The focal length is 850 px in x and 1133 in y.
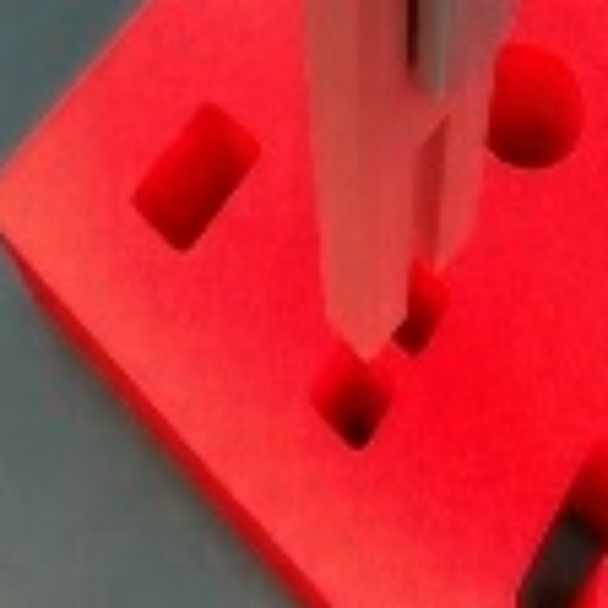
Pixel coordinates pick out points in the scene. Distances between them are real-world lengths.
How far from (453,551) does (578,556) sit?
0.063 m

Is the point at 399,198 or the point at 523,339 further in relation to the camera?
the point at 523,339

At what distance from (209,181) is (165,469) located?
70 millimetres

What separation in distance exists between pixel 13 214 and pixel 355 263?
0.127 meters

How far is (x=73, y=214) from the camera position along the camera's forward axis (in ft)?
0.826

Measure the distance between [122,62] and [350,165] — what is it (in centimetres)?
14.2

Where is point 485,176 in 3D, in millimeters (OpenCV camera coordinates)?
(53, -28, 244)

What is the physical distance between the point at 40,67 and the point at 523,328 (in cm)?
20.9

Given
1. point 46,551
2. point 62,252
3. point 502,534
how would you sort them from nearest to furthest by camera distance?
point 502,534, point 62,252, point 46,551

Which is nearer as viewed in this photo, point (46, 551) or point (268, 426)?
point (268, 426)

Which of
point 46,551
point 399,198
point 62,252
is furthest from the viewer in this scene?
point 46,551

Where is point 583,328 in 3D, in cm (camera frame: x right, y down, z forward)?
(7.6, 0.5, 22.6)

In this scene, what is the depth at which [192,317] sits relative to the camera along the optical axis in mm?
238

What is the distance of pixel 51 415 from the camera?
28.7cm

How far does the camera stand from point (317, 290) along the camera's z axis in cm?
23.7

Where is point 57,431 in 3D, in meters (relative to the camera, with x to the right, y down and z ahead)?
(-0.079, 0.030, 0.285)

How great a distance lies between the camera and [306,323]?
23.4 centimetres

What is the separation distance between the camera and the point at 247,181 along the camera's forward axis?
0.821 ft

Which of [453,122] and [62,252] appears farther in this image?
[62,252]

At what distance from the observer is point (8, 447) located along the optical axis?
11.19 inches

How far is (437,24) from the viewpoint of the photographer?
12.9cm

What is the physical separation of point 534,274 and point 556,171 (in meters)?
0.027

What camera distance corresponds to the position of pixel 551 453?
216mm
